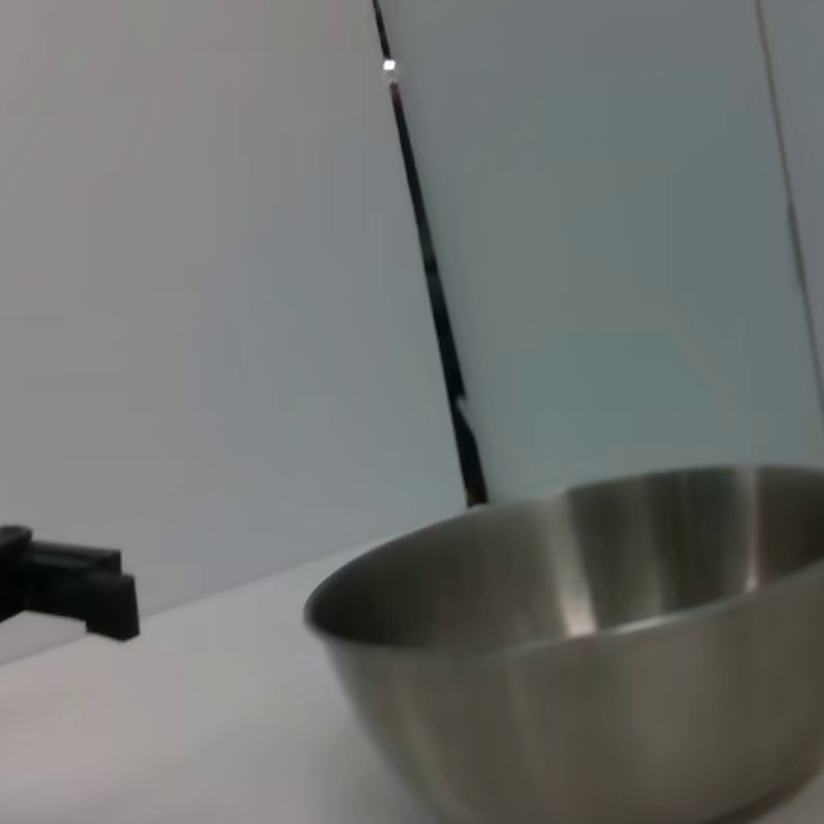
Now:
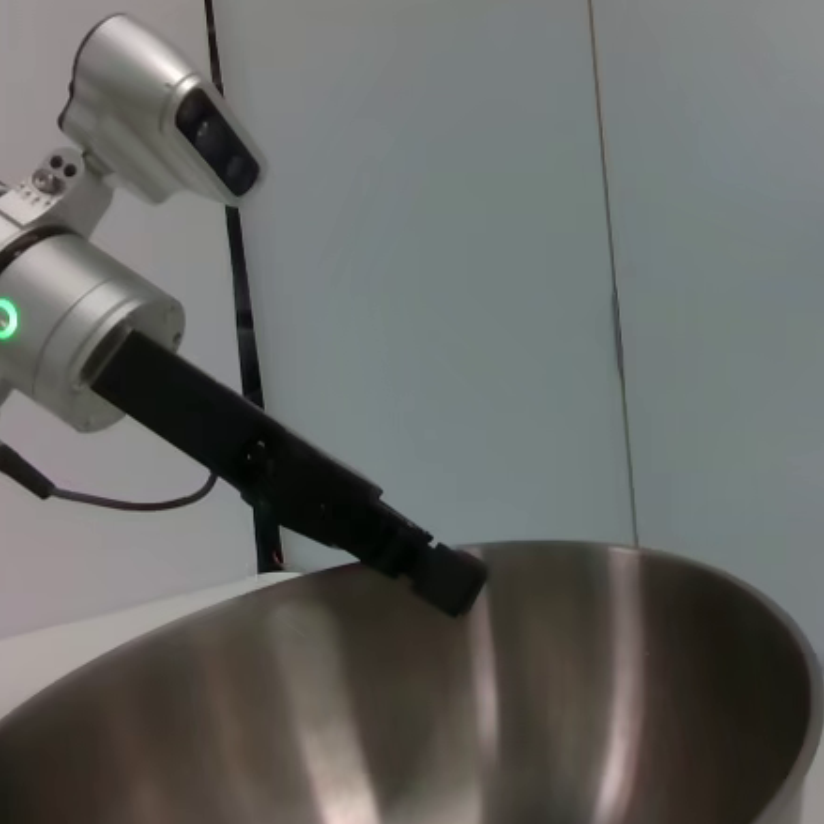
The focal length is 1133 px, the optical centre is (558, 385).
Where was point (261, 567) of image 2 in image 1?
[470, 503]
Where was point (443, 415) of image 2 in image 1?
[628, 347]
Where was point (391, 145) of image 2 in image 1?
[556, 92]
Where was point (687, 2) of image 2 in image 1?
out of view
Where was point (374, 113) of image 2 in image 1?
[537, 62]
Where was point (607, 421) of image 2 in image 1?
[791, 338]
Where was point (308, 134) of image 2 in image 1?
[476, 90]
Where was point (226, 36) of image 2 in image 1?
[389, 5]
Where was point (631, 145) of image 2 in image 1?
[796, 63]
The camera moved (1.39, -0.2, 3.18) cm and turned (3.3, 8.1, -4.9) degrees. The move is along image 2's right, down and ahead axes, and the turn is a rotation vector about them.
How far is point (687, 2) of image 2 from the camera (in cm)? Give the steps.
Match in image 1: out of view, so can't triangulate
Depth: about 59.6 cm
